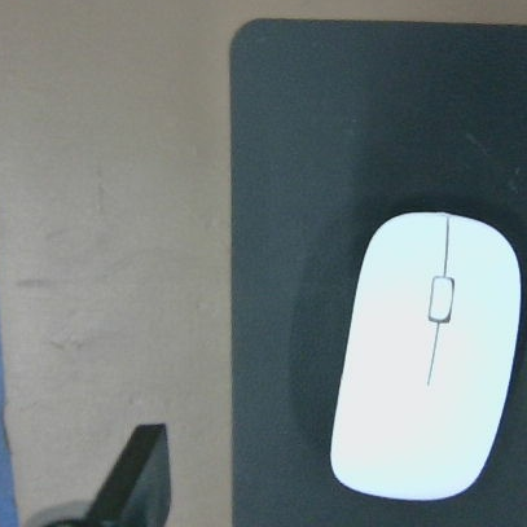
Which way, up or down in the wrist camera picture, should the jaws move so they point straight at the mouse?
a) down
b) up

b

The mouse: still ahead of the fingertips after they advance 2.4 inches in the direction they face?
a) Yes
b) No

b

